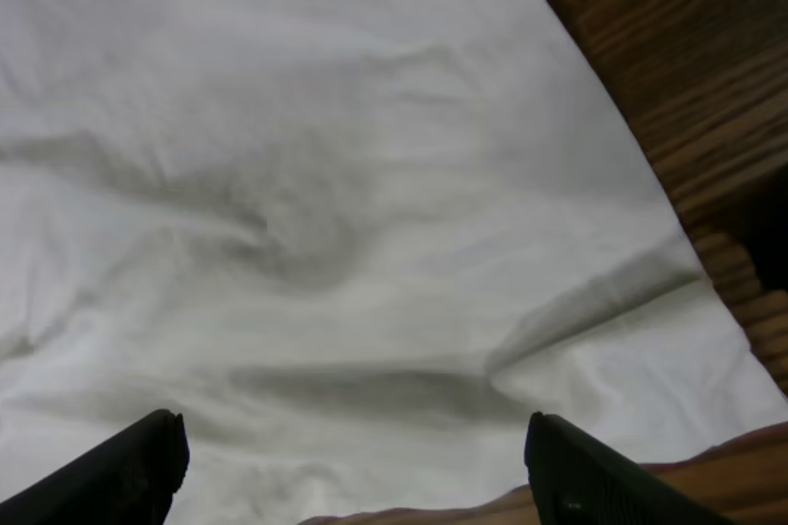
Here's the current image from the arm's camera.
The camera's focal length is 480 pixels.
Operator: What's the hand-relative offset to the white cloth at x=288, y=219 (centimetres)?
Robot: left by 2.5; up by 1.3; forward by 9.1
